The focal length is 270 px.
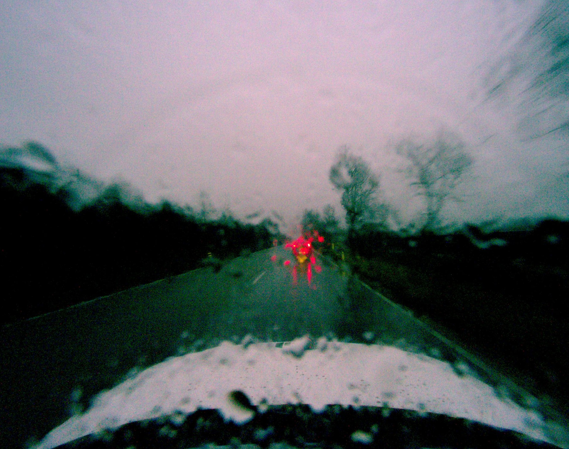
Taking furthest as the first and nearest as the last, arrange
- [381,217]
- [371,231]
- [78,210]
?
1. [371,231]
2. [381,217]
3. [78,210]

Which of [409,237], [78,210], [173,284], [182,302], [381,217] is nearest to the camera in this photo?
[182,302]

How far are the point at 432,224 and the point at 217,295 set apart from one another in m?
12.7

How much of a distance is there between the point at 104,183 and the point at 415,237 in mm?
22094

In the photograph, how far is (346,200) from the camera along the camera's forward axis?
2809cm

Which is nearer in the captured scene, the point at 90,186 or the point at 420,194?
the point at 420,194

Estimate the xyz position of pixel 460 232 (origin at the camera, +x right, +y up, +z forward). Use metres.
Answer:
(7.18, -0.32, 10.82)

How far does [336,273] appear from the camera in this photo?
59.7 feet

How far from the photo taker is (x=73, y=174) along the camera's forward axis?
16.0 m

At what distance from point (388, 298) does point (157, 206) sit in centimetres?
2004

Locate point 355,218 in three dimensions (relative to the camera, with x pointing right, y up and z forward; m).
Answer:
(7.16, 0.59, 27.21)

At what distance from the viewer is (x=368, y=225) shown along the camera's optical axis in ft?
90.1

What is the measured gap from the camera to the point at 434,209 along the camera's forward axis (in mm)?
14869

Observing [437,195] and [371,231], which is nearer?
[437,195]

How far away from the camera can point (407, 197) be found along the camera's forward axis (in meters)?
15.9

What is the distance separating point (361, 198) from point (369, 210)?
2326 mm

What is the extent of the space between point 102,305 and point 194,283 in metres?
3.32

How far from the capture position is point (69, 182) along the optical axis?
14249 millimetres

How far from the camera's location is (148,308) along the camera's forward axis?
6374 millimetres

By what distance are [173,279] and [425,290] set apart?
30.9 feet

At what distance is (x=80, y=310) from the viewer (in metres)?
6.55

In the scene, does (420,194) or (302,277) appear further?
(302,277)

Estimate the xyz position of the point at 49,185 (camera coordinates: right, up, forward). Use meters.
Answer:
(-10.00, 1.62, 12.21)
